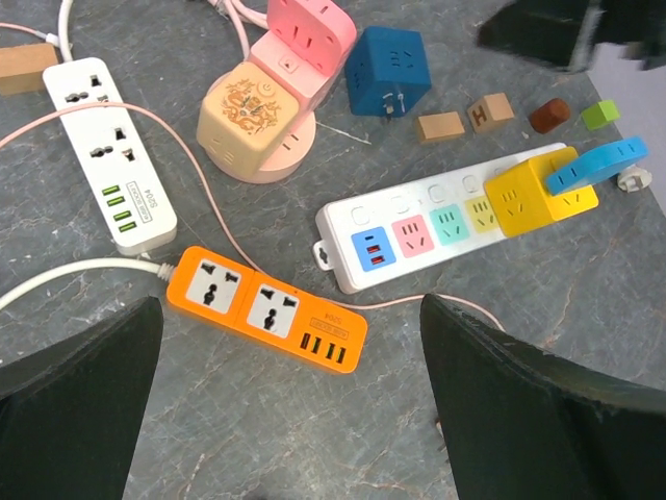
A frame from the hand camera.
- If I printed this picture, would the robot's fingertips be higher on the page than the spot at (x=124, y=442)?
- Yes.
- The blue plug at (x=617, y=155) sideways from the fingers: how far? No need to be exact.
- The lateral shift required before the jaws line up with the blue plug at (x=617, y=155) is 24 cm right.
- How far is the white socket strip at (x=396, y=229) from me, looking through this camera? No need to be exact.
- The white socket strip at (x=396, y=229) appears at a camera distance of 40 cm.
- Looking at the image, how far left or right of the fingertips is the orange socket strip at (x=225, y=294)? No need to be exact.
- Measured sideways from the fingers, the position of the orange socket strip at (x=225, y=294) is 5 cm left.
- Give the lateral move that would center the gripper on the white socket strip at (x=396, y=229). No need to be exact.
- The sideways correction needed to align the end effector with the white socket strip at (x=396, y=229) is 9 cm right.
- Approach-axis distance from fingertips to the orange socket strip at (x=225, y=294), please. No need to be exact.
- The forward offset of the orange socket strip at (x=225, y=294) from the gripper's fingertips along the gripper's axis is 11 cm.
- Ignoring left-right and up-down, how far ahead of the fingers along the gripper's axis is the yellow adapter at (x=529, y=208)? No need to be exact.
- Projected onto the approach axis, the distance from the fingertips to the yellow adapter at (x=529, y=208) comes to 20 cm.
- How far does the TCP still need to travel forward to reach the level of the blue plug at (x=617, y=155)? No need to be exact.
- The gripper's remaining advance to be level with the blue plug at (x=617, y=155) is 18 cm.
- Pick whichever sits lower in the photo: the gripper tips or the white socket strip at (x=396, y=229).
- The gripper tips are lower in the photo.
